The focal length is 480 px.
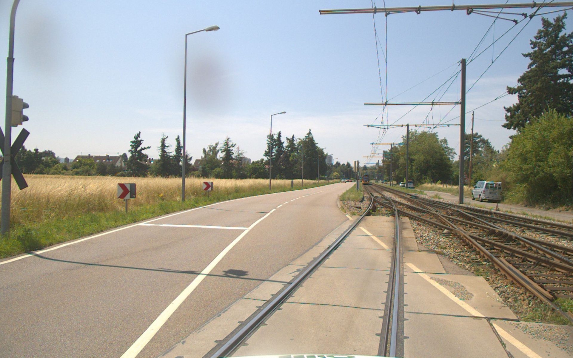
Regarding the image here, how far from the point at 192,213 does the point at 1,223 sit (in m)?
8.63

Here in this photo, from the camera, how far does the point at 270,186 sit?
54324mm

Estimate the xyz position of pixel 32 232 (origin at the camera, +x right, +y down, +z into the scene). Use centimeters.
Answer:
(-630, 131, 1173)

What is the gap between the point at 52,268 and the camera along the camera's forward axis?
25.9 ft

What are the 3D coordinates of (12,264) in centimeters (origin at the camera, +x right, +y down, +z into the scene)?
(-469, 143, 812)

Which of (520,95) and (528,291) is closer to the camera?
(528,291)

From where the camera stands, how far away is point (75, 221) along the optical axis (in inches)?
554

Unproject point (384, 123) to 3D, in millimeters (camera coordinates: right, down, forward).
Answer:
(7443, -3961, 38412)

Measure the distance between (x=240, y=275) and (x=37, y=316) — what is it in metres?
3.16

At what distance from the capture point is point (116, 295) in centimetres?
630

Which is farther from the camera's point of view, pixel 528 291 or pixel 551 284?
pixel 551 284

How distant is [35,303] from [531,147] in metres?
37.0

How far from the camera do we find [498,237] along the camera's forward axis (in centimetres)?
1514

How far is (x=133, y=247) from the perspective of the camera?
407 inches

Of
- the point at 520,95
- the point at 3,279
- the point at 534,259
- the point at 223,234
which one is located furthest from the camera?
the point at 520,95

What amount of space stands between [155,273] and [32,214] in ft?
24.5

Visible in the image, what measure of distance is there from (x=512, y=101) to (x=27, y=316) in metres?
65.3

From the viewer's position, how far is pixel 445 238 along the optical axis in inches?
543

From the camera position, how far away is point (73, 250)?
31.9 feet

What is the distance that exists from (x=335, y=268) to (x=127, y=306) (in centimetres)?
396

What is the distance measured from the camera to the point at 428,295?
6.64 metres

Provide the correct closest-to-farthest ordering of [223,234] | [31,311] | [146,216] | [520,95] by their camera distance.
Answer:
[31,311], [223,234], [146,216], [520,95]

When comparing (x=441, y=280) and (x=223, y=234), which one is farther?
(x=223, y=234)
